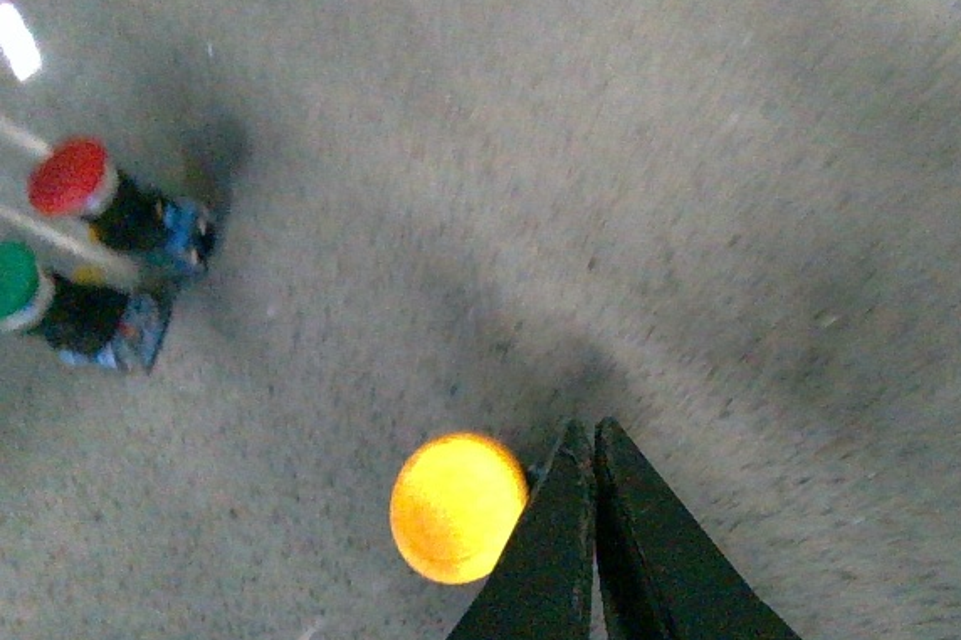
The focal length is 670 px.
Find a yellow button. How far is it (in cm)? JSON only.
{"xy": [461, 493], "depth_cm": 16.2}
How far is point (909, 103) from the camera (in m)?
0.251
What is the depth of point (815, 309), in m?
0.229
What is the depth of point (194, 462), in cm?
27.3
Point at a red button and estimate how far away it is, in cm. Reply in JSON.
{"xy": [69, 177], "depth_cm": 25.9}
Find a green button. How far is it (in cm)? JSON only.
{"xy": [21, 278], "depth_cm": 24.1}
